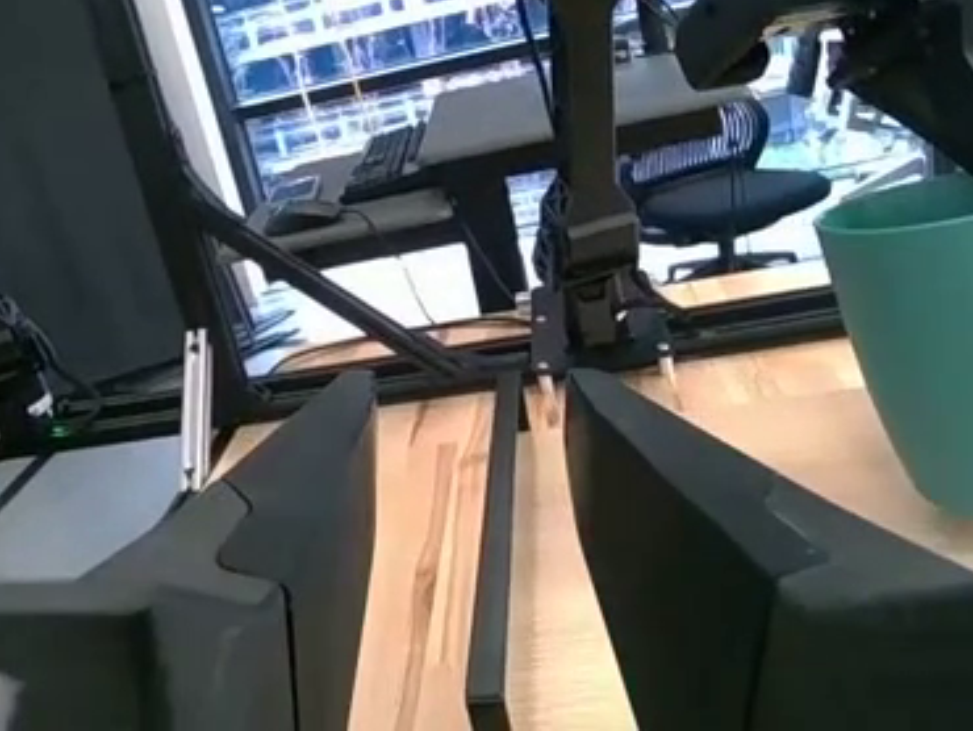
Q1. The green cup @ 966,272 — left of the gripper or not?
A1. No.

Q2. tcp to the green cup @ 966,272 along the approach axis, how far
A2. About 5 in.

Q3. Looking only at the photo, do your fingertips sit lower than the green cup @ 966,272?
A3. Yes.

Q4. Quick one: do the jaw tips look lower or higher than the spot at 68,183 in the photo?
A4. Lower.

